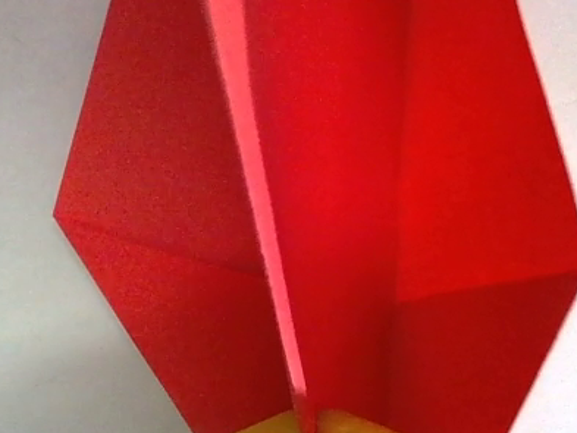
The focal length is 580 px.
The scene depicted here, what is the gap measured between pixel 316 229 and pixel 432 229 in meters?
0.02

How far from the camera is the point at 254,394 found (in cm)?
10.0

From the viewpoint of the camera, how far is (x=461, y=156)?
98 mm

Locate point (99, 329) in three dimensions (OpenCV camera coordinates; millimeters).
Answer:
(-31, 18, 95)

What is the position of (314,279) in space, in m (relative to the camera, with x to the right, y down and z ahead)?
(0.005, 0.011, 0.099)

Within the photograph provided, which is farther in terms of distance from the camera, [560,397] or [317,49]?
[560,397]

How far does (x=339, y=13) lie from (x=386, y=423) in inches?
2.89

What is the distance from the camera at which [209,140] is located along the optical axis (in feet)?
0.30

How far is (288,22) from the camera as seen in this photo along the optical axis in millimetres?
89

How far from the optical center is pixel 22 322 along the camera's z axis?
3.63 inches

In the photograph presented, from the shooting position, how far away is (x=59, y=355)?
0.09 meters

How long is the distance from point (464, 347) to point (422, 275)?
0.056 feet

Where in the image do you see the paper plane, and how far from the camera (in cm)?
[335, 168], 9.6 cm

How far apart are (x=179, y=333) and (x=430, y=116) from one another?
5.5 centimetres

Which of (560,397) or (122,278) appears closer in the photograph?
(122,278)

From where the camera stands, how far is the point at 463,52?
0.311ft

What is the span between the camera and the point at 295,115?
0.303ft
